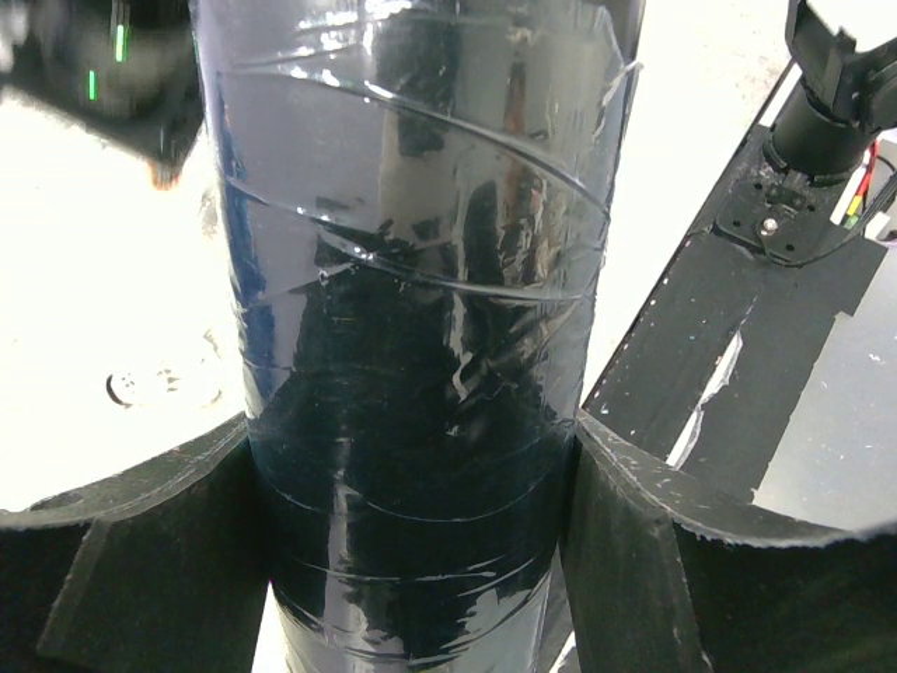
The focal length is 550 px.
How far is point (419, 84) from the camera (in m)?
0.068
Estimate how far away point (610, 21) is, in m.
0.074
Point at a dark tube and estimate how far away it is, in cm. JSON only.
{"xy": [418, 150], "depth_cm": 7.1}
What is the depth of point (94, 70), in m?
0.248
